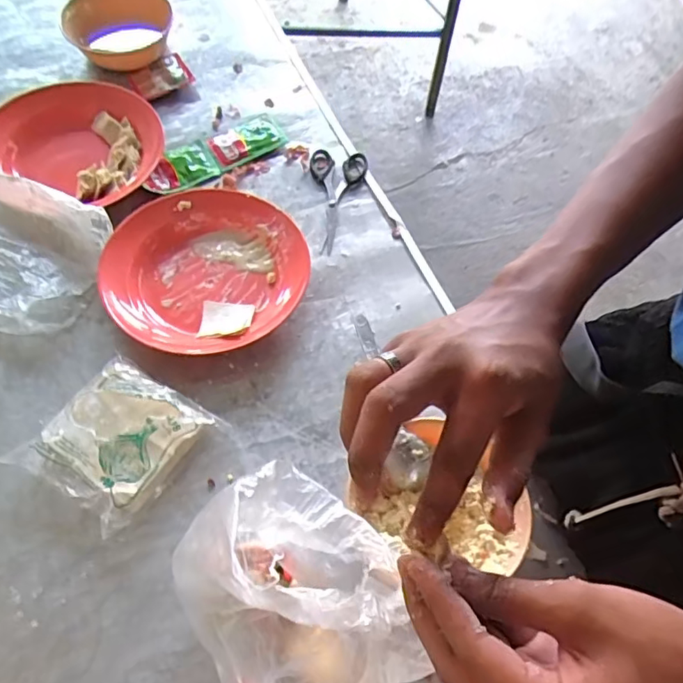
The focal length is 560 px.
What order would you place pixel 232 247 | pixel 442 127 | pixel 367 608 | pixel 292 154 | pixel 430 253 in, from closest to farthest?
pixel 367 608 → pixel 232 247 → pixel 292 154 → pixel 430 253 → pixel 442 127

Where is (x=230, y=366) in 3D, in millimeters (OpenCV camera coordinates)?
(-111, 25, 554)

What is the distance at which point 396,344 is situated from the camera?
31.4 centimetres

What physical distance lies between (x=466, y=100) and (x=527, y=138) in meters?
0.236

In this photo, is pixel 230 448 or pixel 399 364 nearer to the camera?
pixel 399 364

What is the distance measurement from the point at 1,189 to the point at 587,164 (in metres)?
1.639

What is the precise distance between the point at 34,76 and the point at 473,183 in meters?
1.272

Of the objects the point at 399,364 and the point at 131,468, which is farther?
the point at 131,468

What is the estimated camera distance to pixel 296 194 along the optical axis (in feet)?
2.215

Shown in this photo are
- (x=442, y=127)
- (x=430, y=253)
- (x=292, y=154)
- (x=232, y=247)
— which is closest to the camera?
(x=232, y=247)

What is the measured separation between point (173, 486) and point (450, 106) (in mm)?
1697

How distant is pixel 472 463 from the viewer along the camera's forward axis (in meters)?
0.268

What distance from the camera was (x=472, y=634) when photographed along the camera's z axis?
23.7 cm

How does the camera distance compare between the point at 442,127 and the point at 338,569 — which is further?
the point at 442,127

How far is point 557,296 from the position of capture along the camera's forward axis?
1.056ft

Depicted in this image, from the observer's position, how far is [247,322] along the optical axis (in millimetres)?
562

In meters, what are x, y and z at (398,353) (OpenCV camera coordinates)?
(0.030, 0.006, 0.292)

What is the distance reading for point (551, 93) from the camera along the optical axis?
1.916m

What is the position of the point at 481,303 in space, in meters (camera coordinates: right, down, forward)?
(0.082, -0.022, 0.333)

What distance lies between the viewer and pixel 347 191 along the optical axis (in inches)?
26.75

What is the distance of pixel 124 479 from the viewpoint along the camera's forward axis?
439 mm

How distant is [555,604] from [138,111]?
0.690 metres

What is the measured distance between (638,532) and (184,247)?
1.649 ft
